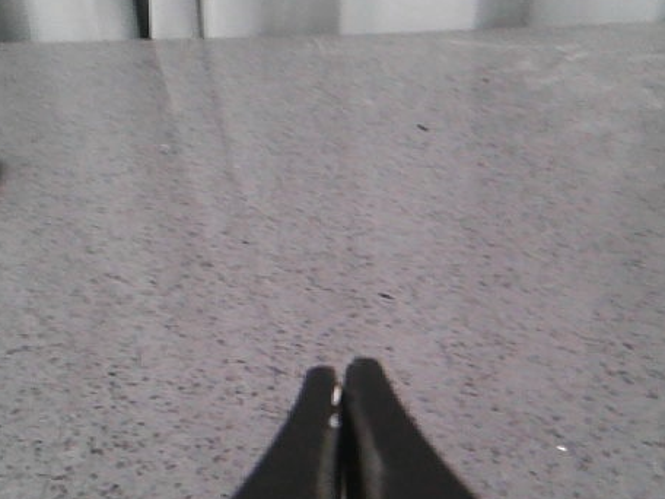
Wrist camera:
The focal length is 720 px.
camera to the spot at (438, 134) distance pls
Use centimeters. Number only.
44.9
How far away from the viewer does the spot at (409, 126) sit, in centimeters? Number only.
45.9
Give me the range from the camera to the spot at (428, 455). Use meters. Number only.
0.085
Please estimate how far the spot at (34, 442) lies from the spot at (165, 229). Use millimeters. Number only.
135
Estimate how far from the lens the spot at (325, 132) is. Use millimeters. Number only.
454
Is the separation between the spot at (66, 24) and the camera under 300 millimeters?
no
